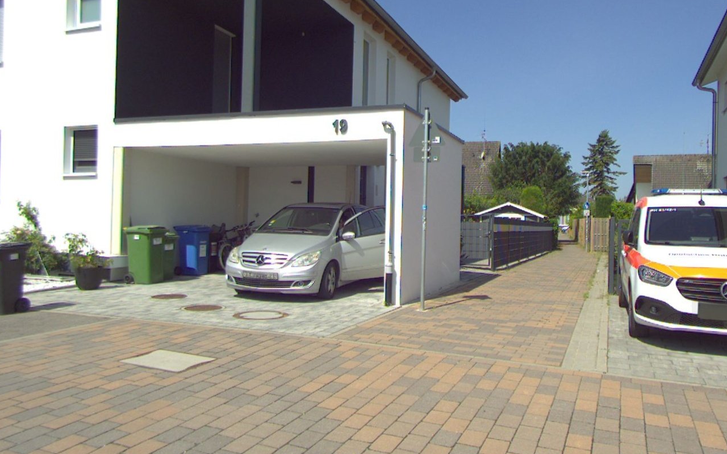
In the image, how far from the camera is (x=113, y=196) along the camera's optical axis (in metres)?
11.0

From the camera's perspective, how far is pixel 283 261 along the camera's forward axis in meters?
8.73

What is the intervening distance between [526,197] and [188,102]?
79.8ft

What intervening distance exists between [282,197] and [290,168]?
74cm

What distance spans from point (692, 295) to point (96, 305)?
7.64m

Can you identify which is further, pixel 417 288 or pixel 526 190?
pixel 526 190

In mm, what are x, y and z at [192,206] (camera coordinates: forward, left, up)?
(13374, 4036, 463)

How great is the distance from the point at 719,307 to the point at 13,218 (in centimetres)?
1277

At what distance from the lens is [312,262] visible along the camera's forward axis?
8.79 metres

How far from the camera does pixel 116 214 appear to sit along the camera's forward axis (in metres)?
11.0

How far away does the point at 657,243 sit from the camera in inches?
257

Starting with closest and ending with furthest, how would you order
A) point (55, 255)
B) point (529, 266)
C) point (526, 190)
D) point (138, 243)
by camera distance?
point (138, 243)
point (55, 255)
point (529, 266)
point (526, 190)

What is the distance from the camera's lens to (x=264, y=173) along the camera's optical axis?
14.7 metres

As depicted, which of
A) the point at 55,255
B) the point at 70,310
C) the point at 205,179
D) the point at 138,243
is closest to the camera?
the point at 70,310

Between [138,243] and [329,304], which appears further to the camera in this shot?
[138,243]

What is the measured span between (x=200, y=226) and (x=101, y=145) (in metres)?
2.52

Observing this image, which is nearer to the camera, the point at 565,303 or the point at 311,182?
the point at 565,303

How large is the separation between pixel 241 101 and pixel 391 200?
333 centimetres

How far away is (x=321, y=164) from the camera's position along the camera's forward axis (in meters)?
14.0

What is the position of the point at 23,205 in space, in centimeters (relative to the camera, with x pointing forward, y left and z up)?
(1176, 701, 44)

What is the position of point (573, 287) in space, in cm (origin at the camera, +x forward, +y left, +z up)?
(1164, -441, -122)

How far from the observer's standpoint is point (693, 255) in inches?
236

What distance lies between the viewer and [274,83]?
47.4 ft
